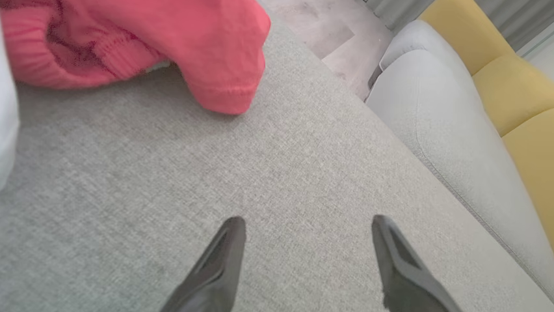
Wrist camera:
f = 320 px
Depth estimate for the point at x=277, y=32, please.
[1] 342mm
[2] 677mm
1

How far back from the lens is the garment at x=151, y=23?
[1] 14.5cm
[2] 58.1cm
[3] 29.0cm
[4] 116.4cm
1

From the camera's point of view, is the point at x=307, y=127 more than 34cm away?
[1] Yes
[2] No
2

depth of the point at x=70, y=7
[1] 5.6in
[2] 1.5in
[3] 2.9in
1

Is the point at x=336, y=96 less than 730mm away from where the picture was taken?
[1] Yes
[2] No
1

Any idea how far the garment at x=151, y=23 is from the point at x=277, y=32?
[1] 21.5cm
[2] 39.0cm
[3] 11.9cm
1

